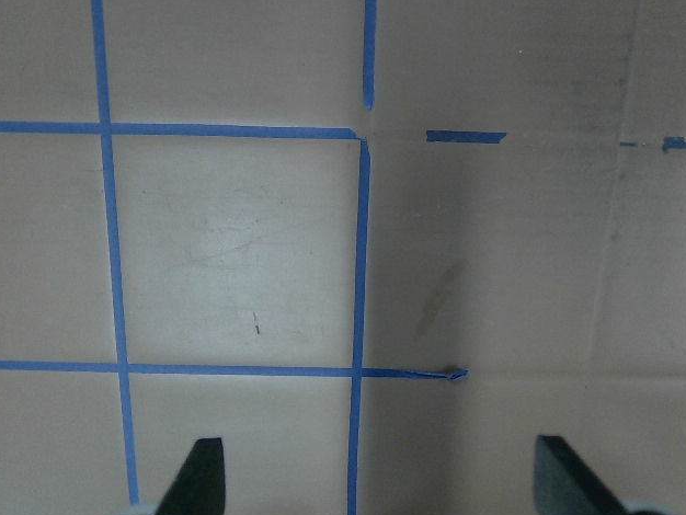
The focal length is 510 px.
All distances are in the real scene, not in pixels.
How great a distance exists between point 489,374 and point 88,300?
1.349 feet

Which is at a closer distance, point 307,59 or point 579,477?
point 579,477

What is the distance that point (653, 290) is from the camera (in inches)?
19.82

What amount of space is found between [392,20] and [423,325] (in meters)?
0.288

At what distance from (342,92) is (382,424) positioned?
338 millimetres

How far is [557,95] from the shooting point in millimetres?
460

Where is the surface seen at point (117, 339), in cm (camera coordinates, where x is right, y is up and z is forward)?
(-22.7, -8.2, 51.1)

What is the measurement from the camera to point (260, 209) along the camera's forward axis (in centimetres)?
48.3

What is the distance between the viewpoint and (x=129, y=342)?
1.681 feet

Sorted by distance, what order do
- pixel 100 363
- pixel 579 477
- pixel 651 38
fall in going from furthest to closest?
1. pixel 100 363
2. pixel 651 38
3. pixel 579 477

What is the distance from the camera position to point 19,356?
515 mm

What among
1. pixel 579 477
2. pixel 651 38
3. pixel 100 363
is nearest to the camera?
pixel 579 477

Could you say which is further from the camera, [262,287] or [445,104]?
[262,287]

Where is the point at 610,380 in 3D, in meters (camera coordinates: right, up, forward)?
(0.279, -0.128, 0.526)

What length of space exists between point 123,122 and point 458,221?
32.5 centimetres

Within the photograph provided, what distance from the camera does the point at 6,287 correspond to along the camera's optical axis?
0.498 meters

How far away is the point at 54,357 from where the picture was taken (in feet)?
1.692

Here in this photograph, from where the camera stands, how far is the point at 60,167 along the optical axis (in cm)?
47.2

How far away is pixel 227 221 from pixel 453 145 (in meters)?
0.224

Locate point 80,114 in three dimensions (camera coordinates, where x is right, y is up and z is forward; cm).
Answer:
(-23.9, 13.0, 46.1)

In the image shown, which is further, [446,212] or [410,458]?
[410,458]

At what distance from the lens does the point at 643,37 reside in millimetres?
449

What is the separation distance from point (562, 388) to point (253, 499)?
0.353 meters
